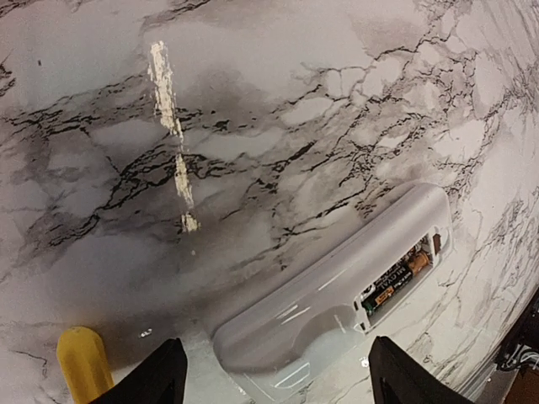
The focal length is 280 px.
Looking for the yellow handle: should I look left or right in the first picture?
left

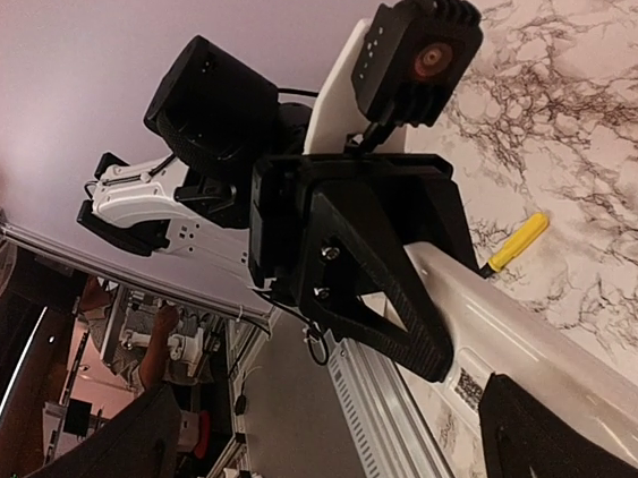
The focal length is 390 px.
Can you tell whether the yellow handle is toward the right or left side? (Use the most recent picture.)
right

